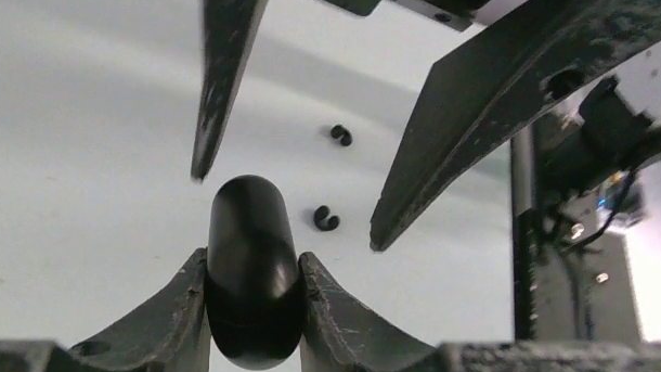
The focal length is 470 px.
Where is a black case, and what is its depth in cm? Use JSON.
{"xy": [249, 231], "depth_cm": 12.1}
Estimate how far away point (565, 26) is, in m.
0.106
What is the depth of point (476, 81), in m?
0.137
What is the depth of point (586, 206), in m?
0.530
